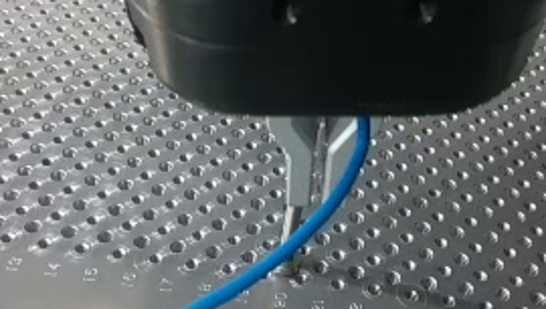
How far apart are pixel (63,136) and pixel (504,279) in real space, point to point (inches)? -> 11.0 inches
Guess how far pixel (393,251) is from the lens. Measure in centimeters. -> 35.0 centimeters
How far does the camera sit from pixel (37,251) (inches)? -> 12.9 inches
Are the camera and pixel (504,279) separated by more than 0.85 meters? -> nope
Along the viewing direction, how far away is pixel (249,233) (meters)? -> 0.350 meters
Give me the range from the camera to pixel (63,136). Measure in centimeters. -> 39.2 centimeters
